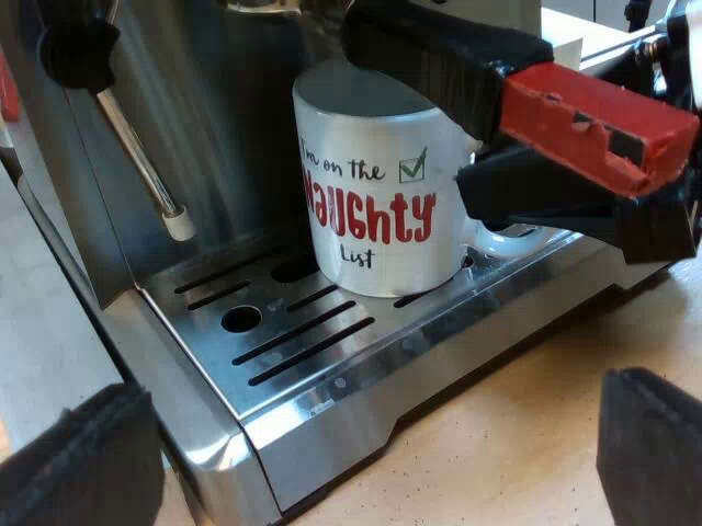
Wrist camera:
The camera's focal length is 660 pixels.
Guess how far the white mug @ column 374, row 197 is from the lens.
around 29 centimeters
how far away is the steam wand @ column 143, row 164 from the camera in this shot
around 31 centimeters
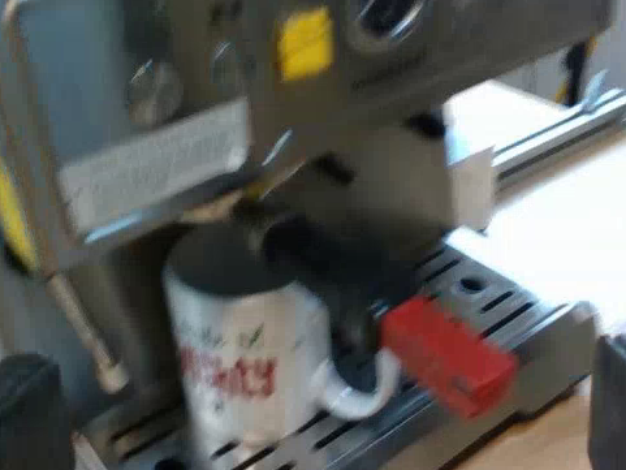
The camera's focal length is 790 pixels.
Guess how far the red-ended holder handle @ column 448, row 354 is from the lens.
around 26 centimeters
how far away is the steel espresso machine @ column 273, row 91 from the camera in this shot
around 29 centimeters
